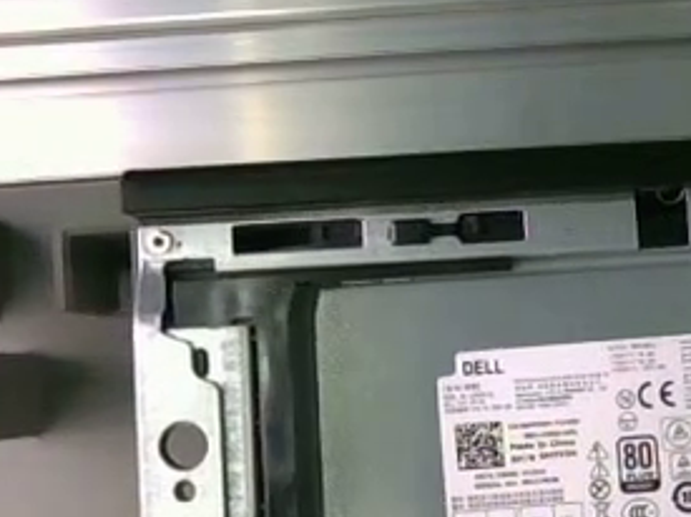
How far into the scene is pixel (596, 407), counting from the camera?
20.9 centimeters.
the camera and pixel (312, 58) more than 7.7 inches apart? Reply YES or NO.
YES.
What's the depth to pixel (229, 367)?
20.8 centimeters.
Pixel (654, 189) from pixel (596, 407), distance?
4.9 centimeters.
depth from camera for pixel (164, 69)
40.0 centimeters.
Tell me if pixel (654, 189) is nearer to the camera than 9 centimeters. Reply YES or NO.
NO.
